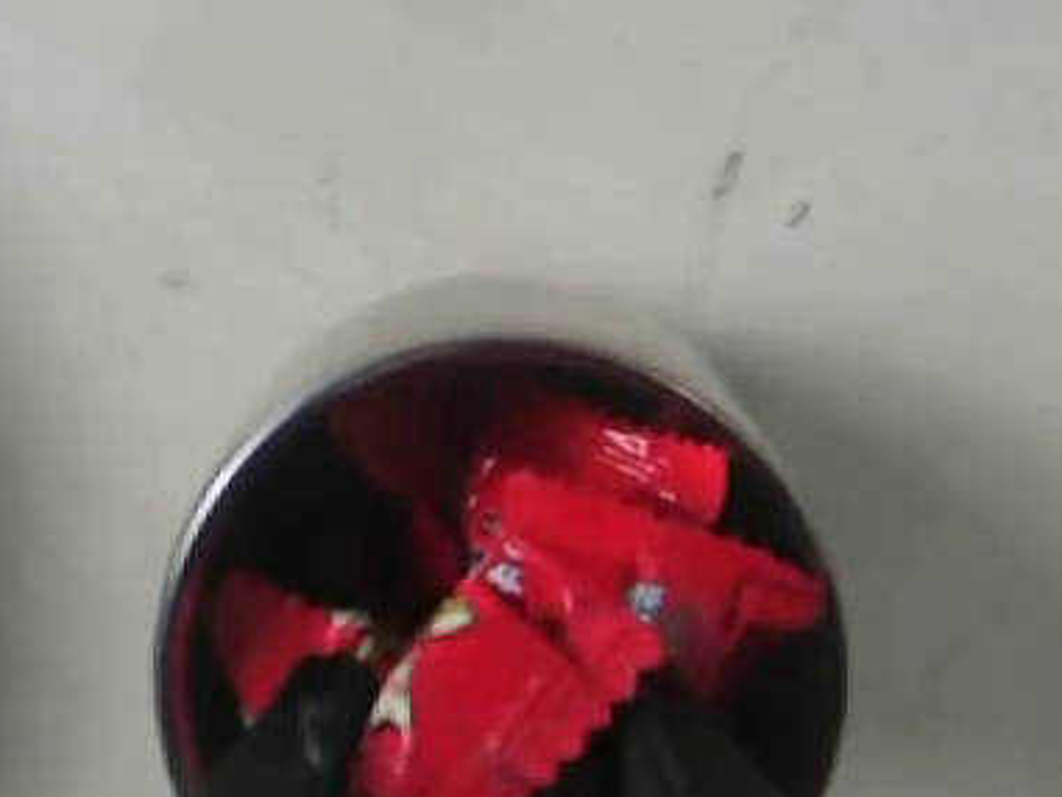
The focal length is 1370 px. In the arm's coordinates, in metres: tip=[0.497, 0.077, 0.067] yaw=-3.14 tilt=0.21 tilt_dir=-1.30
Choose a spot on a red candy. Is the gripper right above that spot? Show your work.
Red candy: at (508, 745)
Where the gripper would land: (493, 752)
Error right in the picture ≈ 0.002 m
Error up in the picture ≈ 0.008 m
Picture right, in the arm's axes = (cos(yaw), sin(yaw)) = (cos(-3.14), sin(-3.14)) = (-1.000, -0.002)
Picture up, in the arm's axes = (-sin(yaw), cos(yaw)) = (0.002, -1.000)
Move = error right * picture right + error up * picture up = 0.002 * (-1.000, -0.002) + 0.008 * (0.002, -1.000) = (-0.002, -0.008) m
New position = tip + move = (0.497, 0.077) + (-0.002, -0.008) = (0.495, 0.069) m
Distance to move = sqrt((-0.002)^2 + (-0.008)^2) = 0.008 m
Lined up (within 0.02 m)? 0.008 < 0.02, so yes
